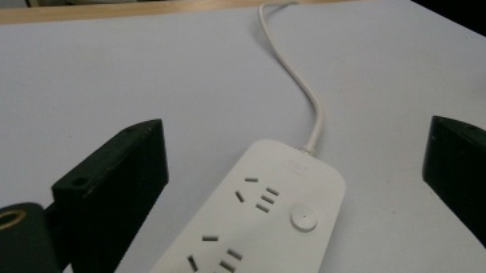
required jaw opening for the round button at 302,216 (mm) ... 14
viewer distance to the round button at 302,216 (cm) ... 16
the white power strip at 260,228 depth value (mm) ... 149
